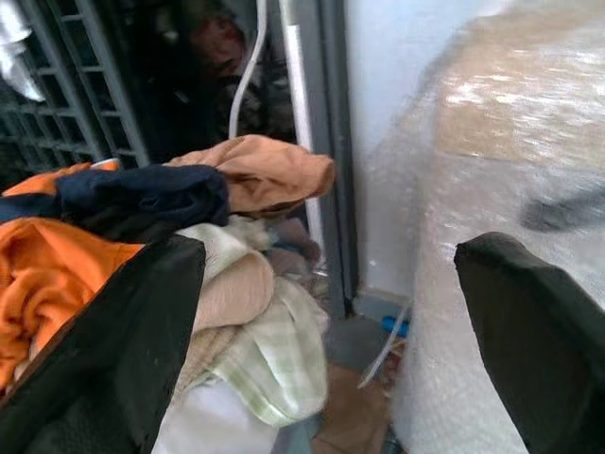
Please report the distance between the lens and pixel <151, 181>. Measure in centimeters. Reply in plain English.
Looking through the camera, pixel <151, 181> is about 30.4cm away.
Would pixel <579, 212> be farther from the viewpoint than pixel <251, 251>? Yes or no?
no
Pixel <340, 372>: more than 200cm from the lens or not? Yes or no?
no
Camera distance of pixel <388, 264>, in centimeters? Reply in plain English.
The camera sees pixel <388, 264> at a depth of 90.4cm.
